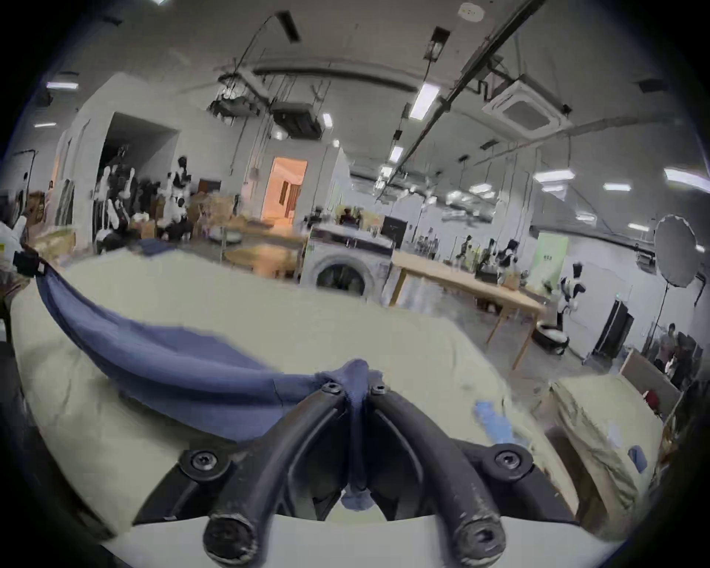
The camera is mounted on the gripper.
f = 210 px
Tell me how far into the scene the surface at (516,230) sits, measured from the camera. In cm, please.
The camera is 494.6 centimetres from the surface at (516,230).

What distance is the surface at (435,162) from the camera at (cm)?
Close to 738.8 centimetres.

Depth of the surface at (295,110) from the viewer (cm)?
The depth is 375.3 centimetres.

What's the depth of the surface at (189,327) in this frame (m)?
About 0.469 metres.

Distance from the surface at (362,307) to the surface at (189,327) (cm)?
69.8 centimetres or so.

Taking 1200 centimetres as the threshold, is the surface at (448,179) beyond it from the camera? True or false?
false

